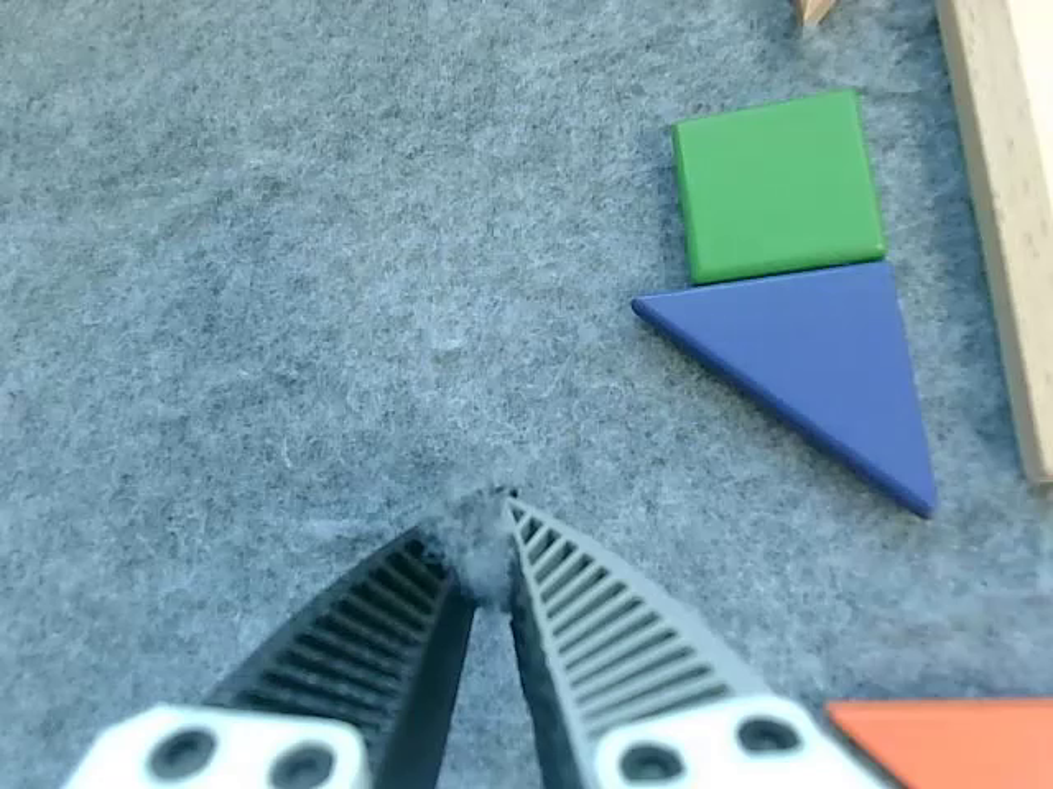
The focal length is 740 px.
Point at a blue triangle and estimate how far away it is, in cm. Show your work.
Pixel: (813, 341)
Edge pixels: (779, 412), (885, 264)
Span in pixels = sqrt((885 - 779)^2 + (412 - 264)^2) = 182 px
Physical span: about 3.2 cm
Depth = focal length * physical span / span in pixels = 740 * 3.2 / 182 = 13.0 cm
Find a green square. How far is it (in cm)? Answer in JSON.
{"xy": [777, 179], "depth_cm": 14.0}
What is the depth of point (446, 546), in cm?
11.9
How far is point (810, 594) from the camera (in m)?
0.13
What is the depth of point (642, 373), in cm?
15.0
